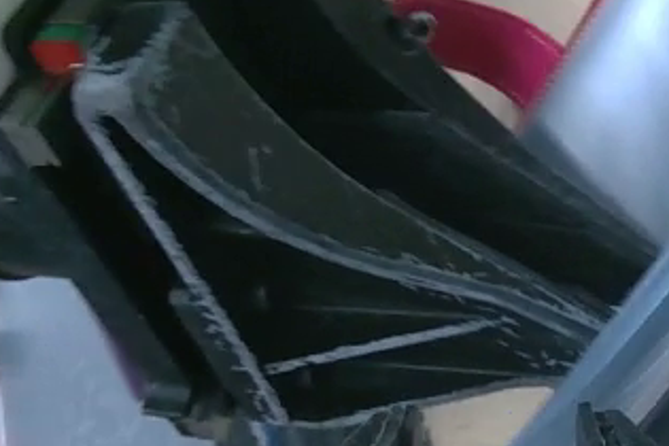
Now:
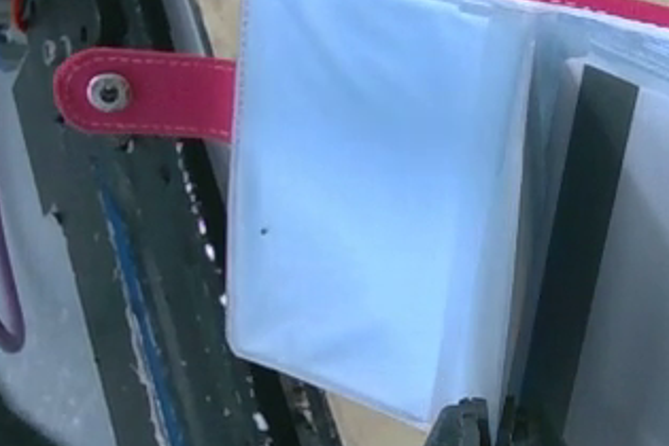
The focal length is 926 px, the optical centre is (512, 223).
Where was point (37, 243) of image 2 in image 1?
hidden
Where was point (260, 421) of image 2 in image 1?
out of view
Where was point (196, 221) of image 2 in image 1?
hidden
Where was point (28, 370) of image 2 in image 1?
[142, 425]
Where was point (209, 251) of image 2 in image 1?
hidden
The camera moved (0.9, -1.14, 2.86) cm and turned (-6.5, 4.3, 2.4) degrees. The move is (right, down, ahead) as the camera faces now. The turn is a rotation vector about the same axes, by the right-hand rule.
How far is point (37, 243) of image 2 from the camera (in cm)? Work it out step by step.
Same point in image 1: hidden, so can't triangulate
Estimated depth ≈ 41.2 cm
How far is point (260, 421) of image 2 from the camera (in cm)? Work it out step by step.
Same point in image 1: out of view, so can't triangulate
Estimated depth ≈ 28.6 cm
